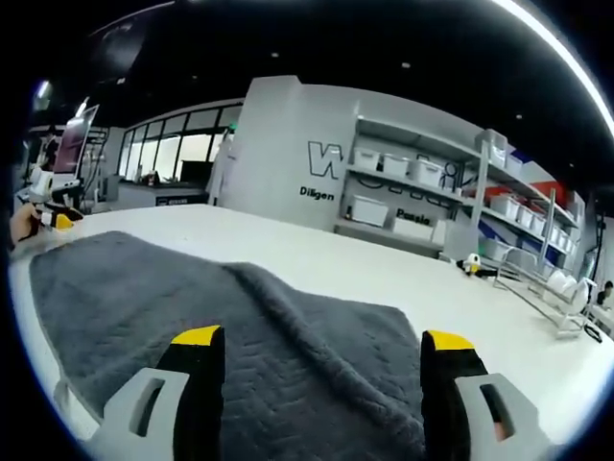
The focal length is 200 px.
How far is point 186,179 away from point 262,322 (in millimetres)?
4211

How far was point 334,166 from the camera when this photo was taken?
251.8 cm

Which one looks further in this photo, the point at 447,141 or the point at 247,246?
the point at 447,141

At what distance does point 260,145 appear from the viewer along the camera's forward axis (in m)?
2.51

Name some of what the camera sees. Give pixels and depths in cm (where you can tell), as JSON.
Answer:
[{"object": "towel", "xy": [144, 298]}, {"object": "table", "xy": [403, 274], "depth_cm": 54.6}, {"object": "wire rack", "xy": [542, 279]}]

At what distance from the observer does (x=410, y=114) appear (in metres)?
2.19

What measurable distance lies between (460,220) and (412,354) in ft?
9.06

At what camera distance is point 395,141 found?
2.26 m

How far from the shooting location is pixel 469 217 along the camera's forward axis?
2.23 meters

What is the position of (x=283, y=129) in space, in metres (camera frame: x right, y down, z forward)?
(-0.496, -1.521, 2.452)

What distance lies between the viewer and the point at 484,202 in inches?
83.33

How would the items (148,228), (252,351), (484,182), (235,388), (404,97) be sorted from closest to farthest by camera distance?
(235,388)
(252,351)
(148,228)
(484,182)
(404,97)

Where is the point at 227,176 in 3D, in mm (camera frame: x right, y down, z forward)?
(-1278, -887, 2515)

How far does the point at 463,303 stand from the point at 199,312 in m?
0.54

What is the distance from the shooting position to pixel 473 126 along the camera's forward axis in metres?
2.02

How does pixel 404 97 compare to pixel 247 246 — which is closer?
pixel 247 246

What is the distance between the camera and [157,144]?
3457 mm

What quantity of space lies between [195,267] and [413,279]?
522mm
